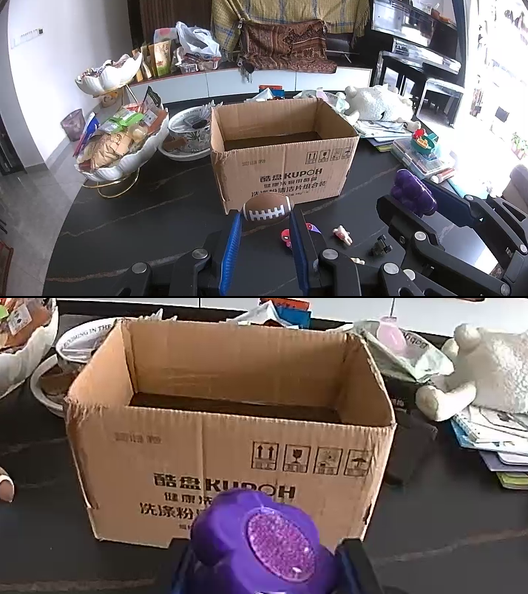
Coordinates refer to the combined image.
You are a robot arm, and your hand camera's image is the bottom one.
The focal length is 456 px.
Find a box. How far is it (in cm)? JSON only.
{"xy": [230, 456], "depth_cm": 31.2}
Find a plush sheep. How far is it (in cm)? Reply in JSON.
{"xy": [522, 375], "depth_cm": 50.9}
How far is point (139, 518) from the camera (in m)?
0.359
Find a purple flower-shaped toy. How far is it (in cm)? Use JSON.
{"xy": [259, 568], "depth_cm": 9.7}
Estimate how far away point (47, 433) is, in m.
0.511
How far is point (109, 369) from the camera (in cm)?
38.3
